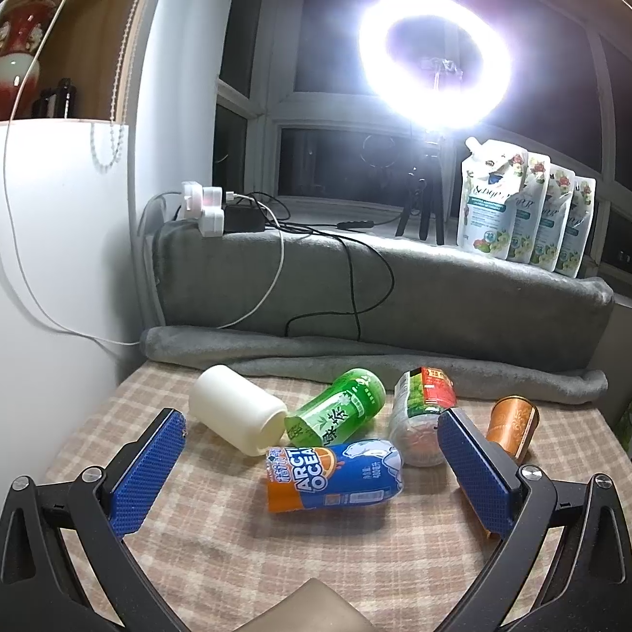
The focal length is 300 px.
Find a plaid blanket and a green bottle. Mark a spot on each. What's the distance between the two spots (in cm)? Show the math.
Plaid blanket: pixel (221, 560), depth ≈ 18.5 cm
Green bottle: pixel (330, 417), depth ≈ 29.4 cm
Offset in the image plane ≈ 14.1 cm
Depth offset = 29.4 − 18.5 = 10.9 cm
Total distance = √(offset in the image plane² + depth offset²) = √(14.1² + 10.9²) = 17.8 cm
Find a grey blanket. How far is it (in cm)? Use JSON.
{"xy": [313, 359], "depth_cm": 42.4}
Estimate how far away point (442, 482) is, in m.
0.27
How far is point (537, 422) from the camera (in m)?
0.28
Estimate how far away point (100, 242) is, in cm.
35.4
